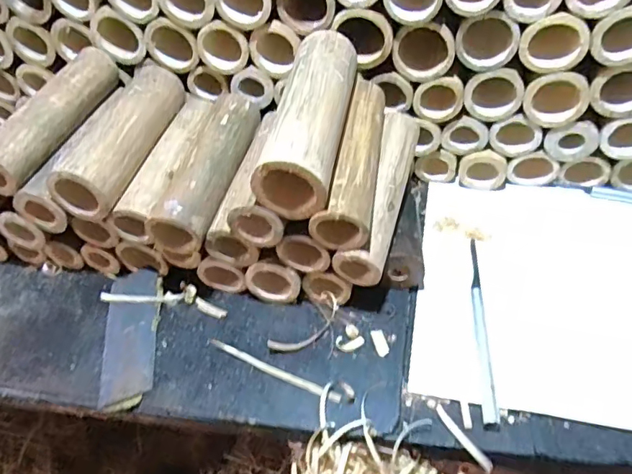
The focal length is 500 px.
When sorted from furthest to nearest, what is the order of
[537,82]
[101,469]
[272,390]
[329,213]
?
[101,469]
[537,82]
[272,390]
[329,213]

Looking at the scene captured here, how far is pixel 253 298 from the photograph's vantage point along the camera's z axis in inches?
19.47

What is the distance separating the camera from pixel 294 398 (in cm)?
42.0

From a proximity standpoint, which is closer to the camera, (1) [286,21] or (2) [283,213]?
(2) [283,213]

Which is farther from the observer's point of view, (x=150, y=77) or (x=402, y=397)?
(x=150, y=77)

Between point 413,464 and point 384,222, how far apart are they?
198mm

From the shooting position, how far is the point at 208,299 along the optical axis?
19.64 inches

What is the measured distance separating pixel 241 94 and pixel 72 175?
0.654 feet

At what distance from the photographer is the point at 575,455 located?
1.230ft

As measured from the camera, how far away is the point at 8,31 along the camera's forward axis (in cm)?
54.7

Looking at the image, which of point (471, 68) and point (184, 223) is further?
point (471, 68)

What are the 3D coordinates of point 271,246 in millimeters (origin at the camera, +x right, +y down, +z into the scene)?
(-38, 8, 428)

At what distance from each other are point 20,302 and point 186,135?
24.3 cm

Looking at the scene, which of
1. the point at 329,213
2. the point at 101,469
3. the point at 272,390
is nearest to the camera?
the point at 329,213

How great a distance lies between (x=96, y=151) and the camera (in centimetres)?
44.2

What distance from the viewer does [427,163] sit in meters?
0.585

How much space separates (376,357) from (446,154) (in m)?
0.253

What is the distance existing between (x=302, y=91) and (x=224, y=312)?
0.730 feet

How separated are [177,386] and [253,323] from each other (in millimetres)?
88

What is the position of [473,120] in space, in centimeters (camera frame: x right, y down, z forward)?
(16.7, -12.4, 53.2)

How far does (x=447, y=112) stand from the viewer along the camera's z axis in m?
0.525

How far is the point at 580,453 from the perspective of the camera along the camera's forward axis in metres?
0.376

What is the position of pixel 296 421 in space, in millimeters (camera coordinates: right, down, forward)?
(-16, 150, 408)
